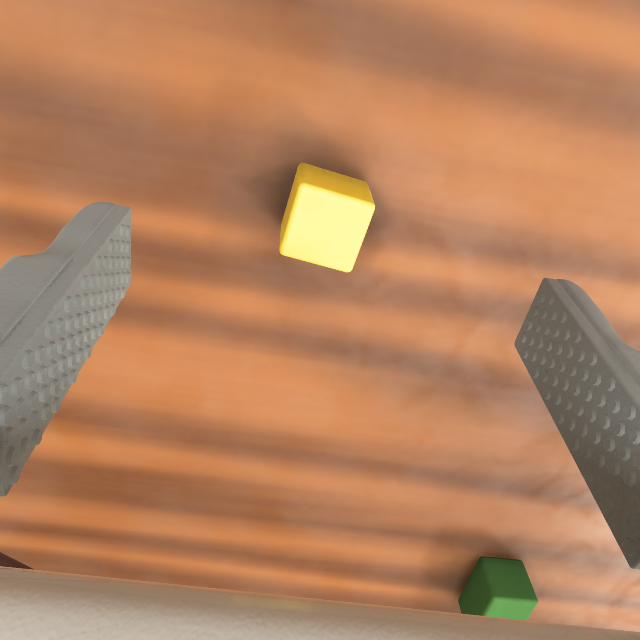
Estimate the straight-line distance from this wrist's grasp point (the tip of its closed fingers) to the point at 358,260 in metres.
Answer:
0.09

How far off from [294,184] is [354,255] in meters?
0.04

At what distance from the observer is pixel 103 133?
20.5 centimetres

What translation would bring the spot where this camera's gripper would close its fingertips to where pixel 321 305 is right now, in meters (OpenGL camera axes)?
(-0.004, -0.004, -0.099)

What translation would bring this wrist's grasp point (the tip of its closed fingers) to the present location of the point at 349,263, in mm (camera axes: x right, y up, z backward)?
(6, 10, -58)

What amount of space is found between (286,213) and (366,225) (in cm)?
3.2

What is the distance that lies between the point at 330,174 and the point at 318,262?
3.4 centimetres

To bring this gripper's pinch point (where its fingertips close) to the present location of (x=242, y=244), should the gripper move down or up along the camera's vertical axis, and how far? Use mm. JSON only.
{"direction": "up", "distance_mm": 21}

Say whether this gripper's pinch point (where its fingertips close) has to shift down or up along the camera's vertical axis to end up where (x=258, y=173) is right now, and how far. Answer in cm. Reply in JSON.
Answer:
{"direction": "up", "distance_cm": 4.6}

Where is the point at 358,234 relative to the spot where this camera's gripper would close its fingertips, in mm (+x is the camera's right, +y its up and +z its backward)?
(9, 20, -53)

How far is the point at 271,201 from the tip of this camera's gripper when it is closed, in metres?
0.09

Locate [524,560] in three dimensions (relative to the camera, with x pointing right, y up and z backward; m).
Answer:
(0.124, -0.146, -0.340)

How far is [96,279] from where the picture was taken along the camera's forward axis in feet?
0.37

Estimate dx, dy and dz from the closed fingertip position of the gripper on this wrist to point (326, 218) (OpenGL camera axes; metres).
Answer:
(-0.002, 0.025, -0.049)

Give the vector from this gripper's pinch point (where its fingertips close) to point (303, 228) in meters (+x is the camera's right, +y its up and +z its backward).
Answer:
(-0.010, 0.022, -0.051)

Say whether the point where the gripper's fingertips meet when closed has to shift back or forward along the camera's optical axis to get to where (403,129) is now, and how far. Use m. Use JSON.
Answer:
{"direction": "forward", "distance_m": 0.062}

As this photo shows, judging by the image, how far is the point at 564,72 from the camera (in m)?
0.20

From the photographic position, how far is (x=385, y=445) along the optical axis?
0.946 ft

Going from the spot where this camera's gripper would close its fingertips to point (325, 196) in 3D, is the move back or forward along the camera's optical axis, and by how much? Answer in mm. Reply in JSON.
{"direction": "forward", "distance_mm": 45}

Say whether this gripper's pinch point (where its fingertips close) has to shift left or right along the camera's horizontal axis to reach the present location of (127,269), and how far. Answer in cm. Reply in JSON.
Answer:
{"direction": "left", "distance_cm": 5.3}
